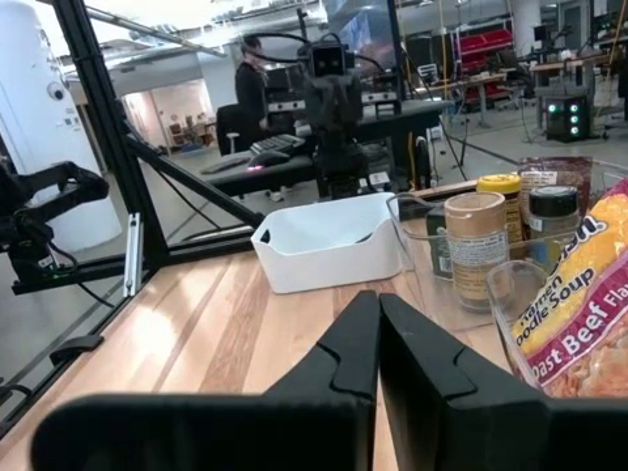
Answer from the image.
Prompt: Estimate the real-world distance between the point at (x=56, y=266) and the point at (x=475, y=242). Round it.
Response: ~78 cm.

Prompt: Estimate the real-world distance between the point at (x=128, y=143) and the point at (x=554, y=139). Round it.
Response: ~508 cm.

Prompt: Estimate the real-world distance between the point at (x=132, y=77) and the point at (x=547, y=113). Round it.
Response: ~464 cm.

Prompt: Distance of the point at (x=56, y=266) from the lens? Round it.
Response: ~84 cm.

